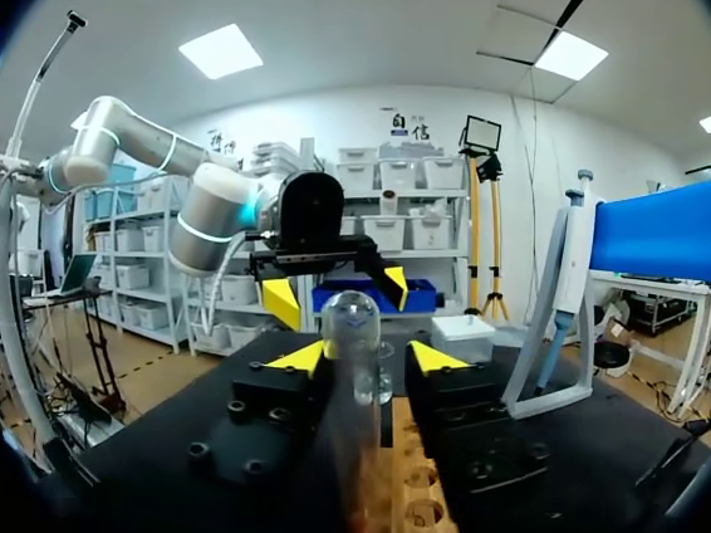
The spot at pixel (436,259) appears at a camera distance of seven feet.
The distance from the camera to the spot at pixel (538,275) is seven feet.
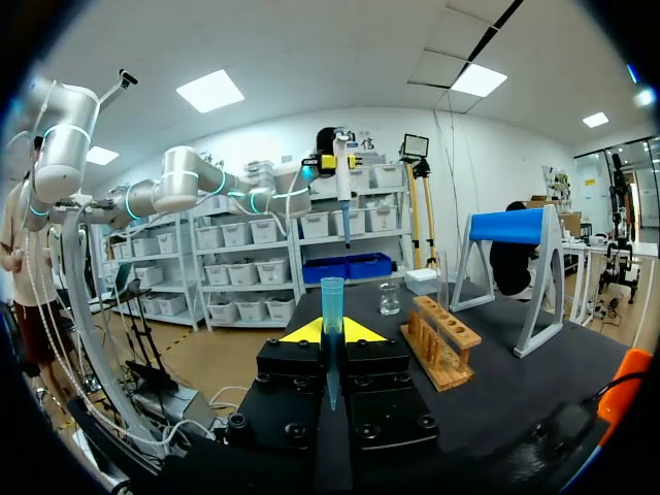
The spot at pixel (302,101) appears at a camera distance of seven feet.
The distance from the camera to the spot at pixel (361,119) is eight feet.
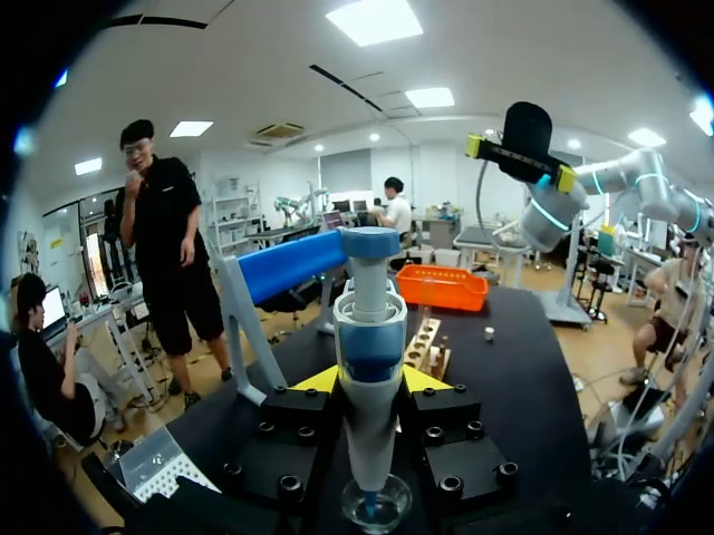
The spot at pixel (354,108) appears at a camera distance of ten feet.
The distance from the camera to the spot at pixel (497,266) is eleven feet.
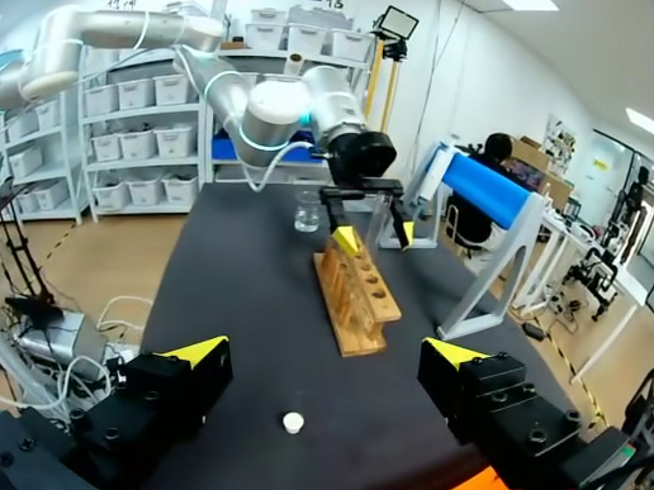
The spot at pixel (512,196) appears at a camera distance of one foot.
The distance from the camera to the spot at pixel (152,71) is five feet.
